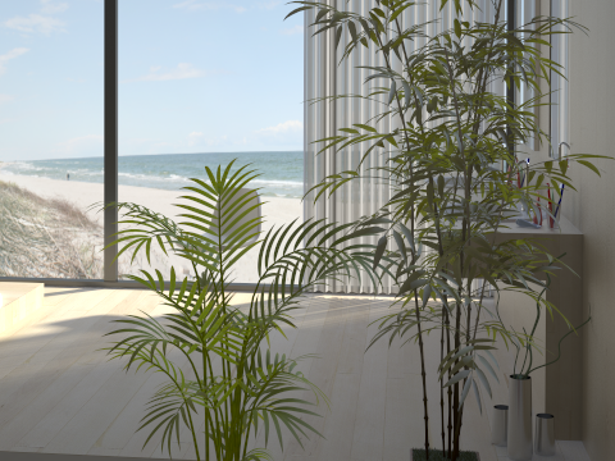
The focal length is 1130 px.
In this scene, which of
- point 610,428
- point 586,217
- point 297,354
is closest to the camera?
point 610,428

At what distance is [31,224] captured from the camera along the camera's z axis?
1691 cm

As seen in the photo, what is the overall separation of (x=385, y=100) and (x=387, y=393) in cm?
233

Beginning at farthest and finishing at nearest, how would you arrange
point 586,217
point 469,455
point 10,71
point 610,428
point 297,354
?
point 10,71, point 297,354, point 586,217, point 610,428, point 469,455

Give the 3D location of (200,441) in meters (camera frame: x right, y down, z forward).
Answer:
(-0.40, 0.78, 4.34)

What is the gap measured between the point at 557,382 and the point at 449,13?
9.52 feet

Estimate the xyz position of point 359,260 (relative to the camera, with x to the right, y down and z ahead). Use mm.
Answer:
(144, 81, 3217)

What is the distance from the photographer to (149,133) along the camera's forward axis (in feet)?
56.3

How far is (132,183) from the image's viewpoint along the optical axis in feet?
56.5

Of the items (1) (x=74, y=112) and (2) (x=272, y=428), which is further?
(1) (x=74, y=112)

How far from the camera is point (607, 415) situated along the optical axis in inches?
152

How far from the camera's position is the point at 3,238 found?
1678 centimetres

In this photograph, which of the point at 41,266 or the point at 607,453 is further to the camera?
the point at 41,266

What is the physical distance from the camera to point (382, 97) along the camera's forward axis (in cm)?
679

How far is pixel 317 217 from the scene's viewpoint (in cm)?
693

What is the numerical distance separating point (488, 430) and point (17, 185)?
1328 centimetres

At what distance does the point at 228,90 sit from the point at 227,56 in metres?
0.51

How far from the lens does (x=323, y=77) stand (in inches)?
266

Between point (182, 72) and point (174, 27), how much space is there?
694 mm

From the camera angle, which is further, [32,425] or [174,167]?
[174,167]

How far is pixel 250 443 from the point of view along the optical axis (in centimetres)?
433

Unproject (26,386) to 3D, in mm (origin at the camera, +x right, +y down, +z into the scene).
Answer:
(-1227, 672, 5020)

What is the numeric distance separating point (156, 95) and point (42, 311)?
35.9ft
